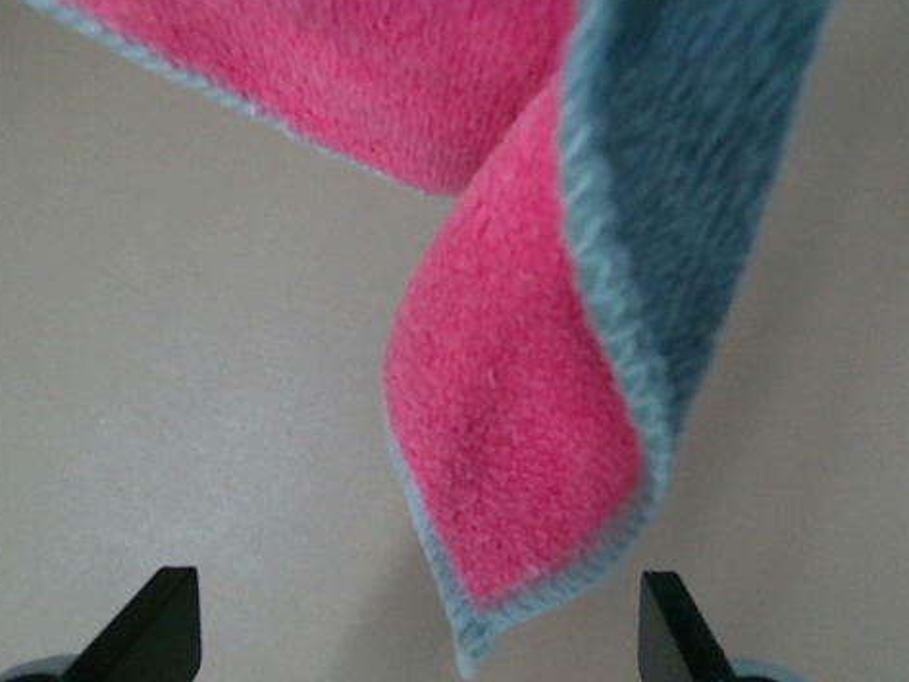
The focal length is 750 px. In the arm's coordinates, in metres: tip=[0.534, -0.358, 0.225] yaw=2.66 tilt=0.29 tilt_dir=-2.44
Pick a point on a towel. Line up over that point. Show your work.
Towel: pixel (524, 220)
Where the gripper would land: (423, 587)
Gap right in the image ≈ 0.012 m
Gap up in the image ≈ 0.063 m
Image right, in the arm's axes = (cos(yaw), sin(yaw)) = (cos(2.66), sin(2.66)) = (-0.886, 0.463)
Image up, in the arm's axes = (-sin(yaw), cos(yaw)) = (-0.463, -0.886)
Move = gap right * image right + gap up * image up = 0.012 * (-0.886, 0.463) + 0.063 * (-0.463, -0.886) = (-0.040, -0.050) m
Target = tip + move = (0.534, -0.358) + (-0.040, -0.050) = (0.494, -0.408) m
Length of the move = sqrt((-0.040)^2 + (-0.050)^2) = 0.064 m
Lined up before the move (within 0.02 m)? 0.064 >= 0.02, so no
